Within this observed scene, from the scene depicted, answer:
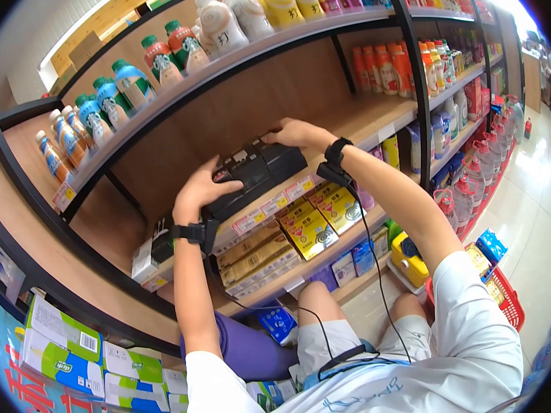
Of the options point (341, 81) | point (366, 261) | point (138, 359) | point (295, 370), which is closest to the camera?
point (138, 359)

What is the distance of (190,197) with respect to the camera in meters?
0.368

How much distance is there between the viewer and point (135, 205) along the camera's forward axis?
693 millimetres

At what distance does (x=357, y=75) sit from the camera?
0.729 metres

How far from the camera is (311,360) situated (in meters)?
0.542

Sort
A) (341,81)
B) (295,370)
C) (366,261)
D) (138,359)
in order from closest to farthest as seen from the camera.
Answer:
(138,359) < (295,370) < (341,81) < (366,261)

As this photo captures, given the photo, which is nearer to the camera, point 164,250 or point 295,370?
point 164,250

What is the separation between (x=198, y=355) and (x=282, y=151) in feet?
1.504

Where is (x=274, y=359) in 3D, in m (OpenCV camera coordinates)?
(-0.001, 0.541, 0.610)

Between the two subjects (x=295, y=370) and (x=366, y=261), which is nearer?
(x=295, y=370)

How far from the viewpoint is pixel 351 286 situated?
910mm

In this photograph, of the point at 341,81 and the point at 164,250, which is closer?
the point at 164,250

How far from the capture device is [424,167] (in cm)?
64.7

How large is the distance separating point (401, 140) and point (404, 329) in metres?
0.742

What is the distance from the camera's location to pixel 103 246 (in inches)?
16.26

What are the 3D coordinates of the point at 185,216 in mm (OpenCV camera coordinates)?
(-159, 18, 353)

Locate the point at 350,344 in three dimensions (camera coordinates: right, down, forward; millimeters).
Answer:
(256, 461, 571)

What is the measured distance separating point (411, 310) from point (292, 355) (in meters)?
0.519

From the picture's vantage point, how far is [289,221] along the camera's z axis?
791mm

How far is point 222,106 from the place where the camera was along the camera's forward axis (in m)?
0.667

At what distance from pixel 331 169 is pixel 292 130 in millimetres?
112

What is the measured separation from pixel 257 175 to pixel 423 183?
0.656 m

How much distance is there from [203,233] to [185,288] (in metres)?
0.111
